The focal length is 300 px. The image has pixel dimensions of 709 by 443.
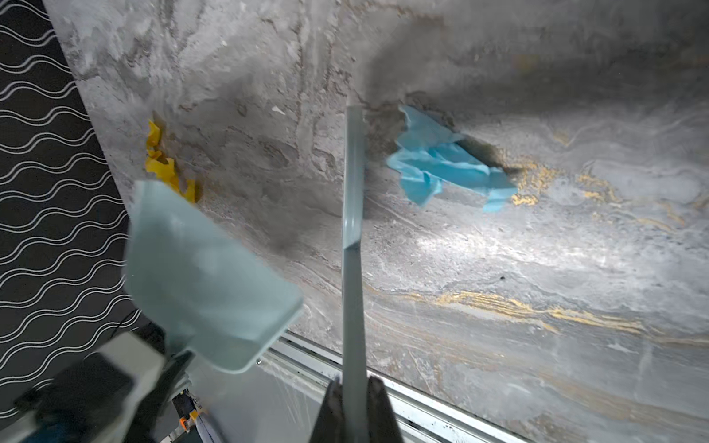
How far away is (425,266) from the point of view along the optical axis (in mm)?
222

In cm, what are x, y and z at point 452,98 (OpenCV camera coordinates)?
(5.6, -6.7, 17.4)

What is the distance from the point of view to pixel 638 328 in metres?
0.156

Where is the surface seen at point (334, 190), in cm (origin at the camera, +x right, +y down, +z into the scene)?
(-1.7, -2.4, 25.1)

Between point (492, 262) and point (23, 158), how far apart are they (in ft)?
2.544

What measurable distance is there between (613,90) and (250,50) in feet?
0.826

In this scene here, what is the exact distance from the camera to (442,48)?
0.169 meters

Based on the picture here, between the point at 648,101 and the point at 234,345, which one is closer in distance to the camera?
the point at 648,101

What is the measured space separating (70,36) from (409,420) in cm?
71.2

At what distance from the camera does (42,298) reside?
0.560m

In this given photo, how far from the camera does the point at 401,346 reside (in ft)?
0.870

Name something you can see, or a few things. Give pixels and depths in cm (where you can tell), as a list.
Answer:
- blue scrap [441,167]: 18.7 cm
- brush [352,245]

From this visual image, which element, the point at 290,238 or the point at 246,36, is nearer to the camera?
the point at 246,36

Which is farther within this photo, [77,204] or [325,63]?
[77,204]

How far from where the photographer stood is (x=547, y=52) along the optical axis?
0.143 meters

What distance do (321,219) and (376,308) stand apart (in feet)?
0.299

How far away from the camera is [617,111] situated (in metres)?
0.135

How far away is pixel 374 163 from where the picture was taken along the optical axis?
0.722 feet
